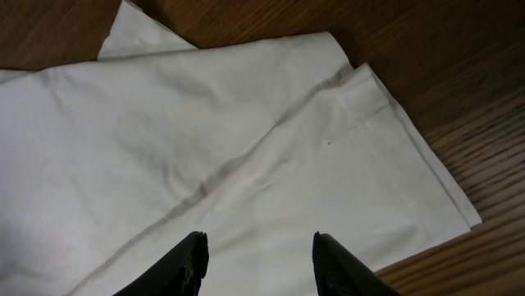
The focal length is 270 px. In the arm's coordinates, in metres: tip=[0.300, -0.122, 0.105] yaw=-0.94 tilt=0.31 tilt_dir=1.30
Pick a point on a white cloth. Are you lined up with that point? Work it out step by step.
White cloth: at (247, 145)
Where the gripper would land: (290, 165)
Error right in the image ≈ -0.035 m
Error up in the image ≈ 0.015 m
Image right, in the arm's axes = (cos(yaw), sin(yaw)) = (cos(-0.94), sin(-0.94)) = (0.590, -0.808)
Image up, in the arm's axes = (-sin(yaw), cos(yaw)) = (0.808, 0.590)
Move = error right · image right + error up · image up = -0.035 · (0.590, -0.808) + 0.015 · (0.808, 0.590) = (-0.009, 0.037) m
Goal = tip + move = (0.300, -0.122) + (-0.009, 0.037) = (0.291, -0.085) m
Length of the move = √((-0.009)² + 0.037²) = 0.038 m
Lined up (within 0.02 m)? 0.038 ≥ 0.02, so no
